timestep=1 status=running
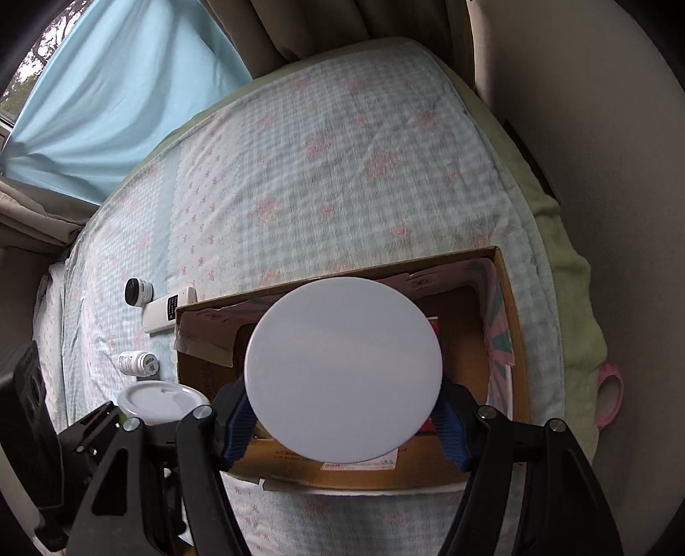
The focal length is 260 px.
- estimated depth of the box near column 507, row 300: 153 mm
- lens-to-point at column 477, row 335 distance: 231 mm
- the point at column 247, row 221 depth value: 356 mm
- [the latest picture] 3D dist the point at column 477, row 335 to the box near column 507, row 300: 88 mm
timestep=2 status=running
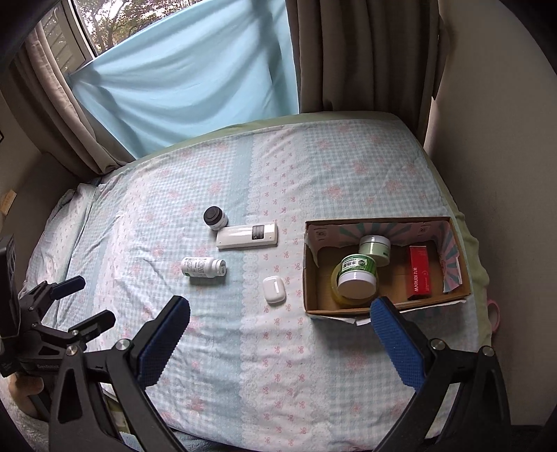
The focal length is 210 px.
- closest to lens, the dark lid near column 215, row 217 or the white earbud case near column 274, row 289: The white earbud case
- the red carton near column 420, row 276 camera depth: 349 mm
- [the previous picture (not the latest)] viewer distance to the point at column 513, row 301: 149 mm
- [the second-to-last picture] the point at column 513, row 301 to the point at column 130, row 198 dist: 840 mm
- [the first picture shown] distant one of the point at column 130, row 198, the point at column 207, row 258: The point at column 130, row 198
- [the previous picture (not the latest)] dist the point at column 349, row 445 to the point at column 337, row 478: 144 mm
